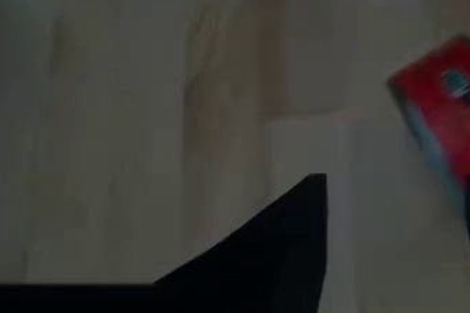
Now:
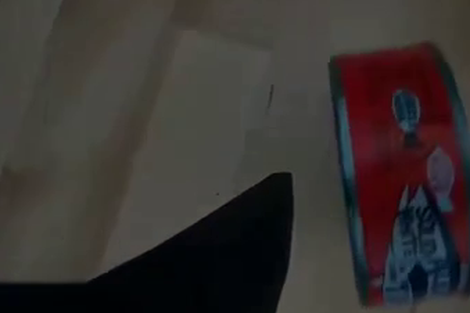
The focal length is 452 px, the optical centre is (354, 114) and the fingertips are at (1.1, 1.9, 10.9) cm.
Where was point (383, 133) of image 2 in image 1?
[444, 106]
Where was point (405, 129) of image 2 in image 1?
[459, 95]
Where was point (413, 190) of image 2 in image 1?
out of view
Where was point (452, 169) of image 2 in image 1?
out of view
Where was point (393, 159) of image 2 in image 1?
[459, 121]
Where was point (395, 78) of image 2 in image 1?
[439, 66]
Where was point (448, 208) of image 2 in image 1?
out of view
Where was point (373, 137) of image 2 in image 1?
[438, 111]
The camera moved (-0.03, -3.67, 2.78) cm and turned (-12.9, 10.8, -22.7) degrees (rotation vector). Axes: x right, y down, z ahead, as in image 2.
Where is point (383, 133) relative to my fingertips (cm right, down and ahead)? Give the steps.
In image 1: (444, 106)
Lens distortion: small
Without the rotation = (444, 106) rotated by (12.9, -10.8, 22.7) degrees = (377, 25)
Parallax in y = 25 − 133 = -108 px
Pixels from centre = 25 − 114 = -89 px
Depth = (focal length × move down − pixels from centre × move ahead) / parallax = (452 × (-3.67) − (-89) × 2.78) / (-108) = (-1658.84 − (-247.42)) / (-108) = -1411.42 / (-108) = 13.1 cm
Right of the camera = (x − centre x) × depth / focal length = (383 − 354) × 13.1 / 452 = 0.8 cm
Down from the camera = (y − centre y) × depth / focal length = (133 − 114) × 13.1 / 452 = 0.6 cm
Offset = (right, down, depth) − fingertips = (0.8, 0.6, 13.1) − (1.1, 1.9, 10.9) = (-0.3, -1.3, 2.2) cm
Between the fingers? no
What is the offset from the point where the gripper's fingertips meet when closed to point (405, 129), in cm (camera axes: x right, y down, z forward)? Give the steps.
In image 1: (459, 95)
Lens distortion: small
Without the rotation = (459, 95) rotated by (12.9, -10.8, 22.7) degrees = (395, 21)
Parallax in y = 21 − 129 = -108 px
Pixels from centre = 21 − 114 = -93 px
Depth = (focal length × move down − pixels from centre × move ahead) / parallax = (452 × (-3.67) − (-93) × 2.78) / (-108) = (-1658.84 − (-258.54)) / (-108) = -1400.3 / (-108) = 13.0 cm
Right of the camera = (x − centre x) × depth / focal length = (405 − 354) × 13.0 / 452 = 1.5 cm
Down from the camera = (y − centre y) × depth / focal length = (129 − 114) × 13.0 / 452 = 0.4 cm
Offset = (right, down, depth) − fingertips = (1.5, 0.4, 13.0) − (1.1, 1.9, 10.9) = (0.4, -1.5, 2.1) cm
Between the fingers? no
